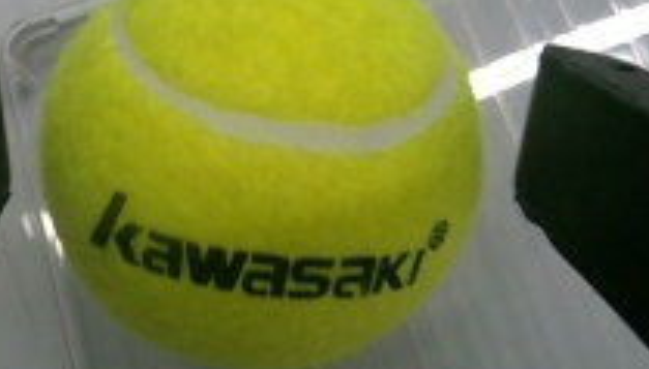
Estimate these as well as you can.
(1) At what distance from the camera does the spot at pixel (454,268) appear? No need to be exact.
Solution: 143 millimetres
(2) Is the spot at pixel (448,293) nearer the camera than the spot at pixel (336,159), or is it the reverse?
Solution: the spot at pixel (336,159)
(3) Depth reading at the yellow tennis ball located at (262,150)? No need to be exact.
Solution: 79 millimetres
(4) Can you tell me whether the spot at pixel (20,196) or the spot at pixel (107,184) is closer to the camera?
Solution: the spot at pixel (107,184)
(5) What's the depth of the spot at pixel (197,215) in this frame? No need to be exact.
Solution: 80 millimetres
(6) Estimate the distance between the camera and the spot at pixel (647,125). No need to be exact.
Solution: 86 millimetres
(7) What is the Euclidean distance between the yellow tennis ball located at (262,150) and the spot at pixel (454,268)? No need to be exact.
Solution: 76 millimetres
